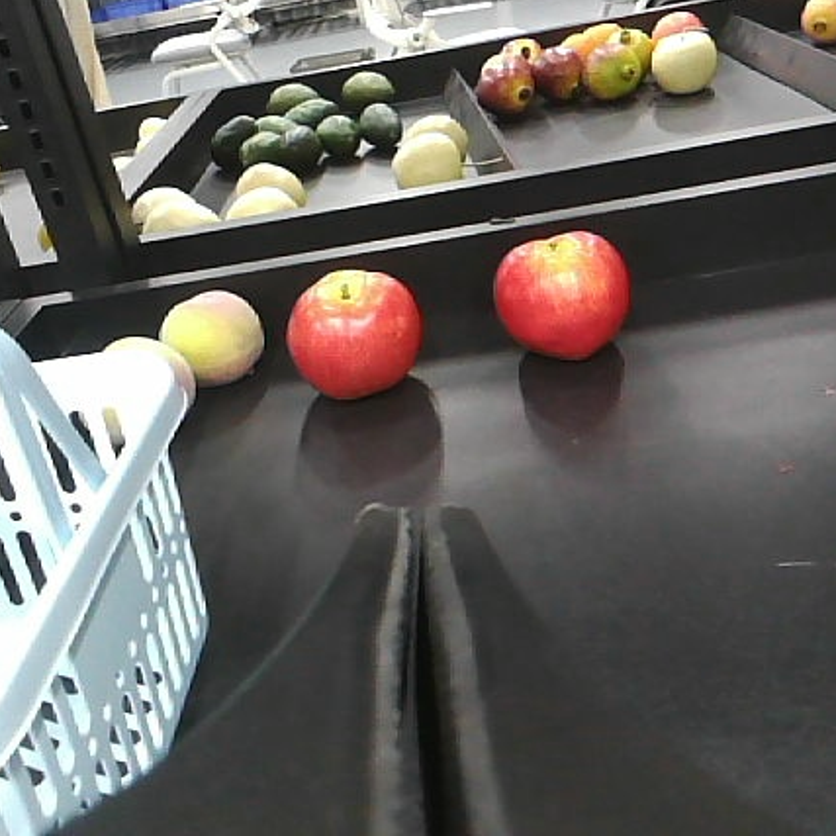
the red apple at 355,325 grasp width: 9.6 centimeters
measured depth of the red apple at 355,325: 67.4 centimeters
